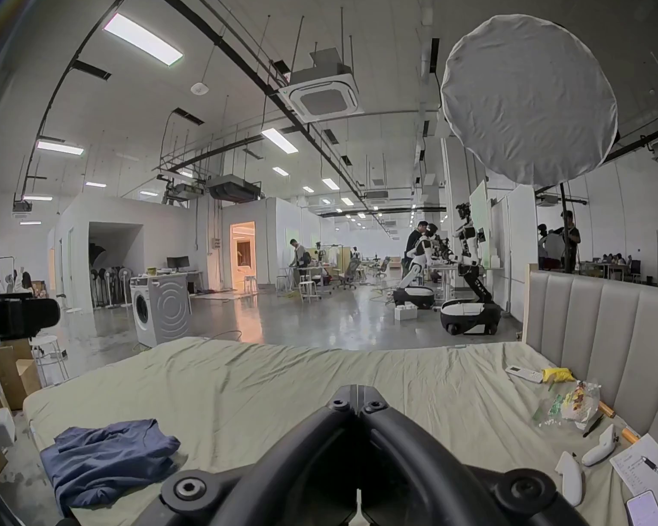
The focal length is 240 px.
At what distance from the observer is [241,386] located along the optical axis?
29.66 inches

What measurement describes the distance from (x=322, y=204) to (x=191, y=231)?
4.661 metres

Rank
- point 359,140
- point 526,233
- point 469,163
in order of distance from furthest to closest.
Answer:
point 359,140 → point 469,163 → point 526,233

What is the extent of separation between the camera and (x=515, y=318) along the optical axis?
8.605ft

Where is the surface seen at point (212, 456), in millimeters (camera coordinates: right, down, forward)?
(-284, 424, 397)

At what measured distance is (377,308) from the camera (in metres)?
4.395

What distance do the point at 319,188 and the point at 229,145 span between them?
3718 mm

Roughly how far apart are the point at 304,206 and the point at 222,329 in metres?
5.947

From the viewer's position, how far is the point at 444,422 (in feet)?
1.562

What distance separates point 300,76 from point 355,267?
17.409 ft

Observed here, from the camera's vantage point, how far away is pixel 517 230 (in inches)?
96.64

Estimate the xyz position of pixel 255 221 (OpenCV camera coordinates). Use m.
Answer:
(-2.437, -1.373, 7.778)

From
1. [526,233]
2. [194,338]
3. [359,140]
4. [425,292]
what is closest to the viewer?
[194,338]

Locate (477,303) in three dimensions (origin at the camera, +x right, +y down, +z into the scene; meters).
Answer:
(1.661, 0.433, 2.371)

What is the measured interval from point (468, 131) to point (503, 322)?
8.788 feet

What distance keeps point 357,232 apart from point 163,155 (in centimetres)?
714.3

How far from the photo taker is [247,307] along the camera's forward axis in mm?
5137

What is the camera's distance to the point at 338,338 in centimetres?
280.7

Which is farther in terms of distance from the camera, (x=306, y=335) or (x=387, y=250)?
(x=387, y=250)

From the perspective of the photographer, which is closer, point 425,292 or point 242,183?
point 425,292

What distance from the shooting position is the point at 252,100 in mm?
5296

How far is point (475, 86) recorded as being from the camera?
76.7 cm

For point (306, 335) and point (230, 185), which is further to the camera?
point (230, 185)
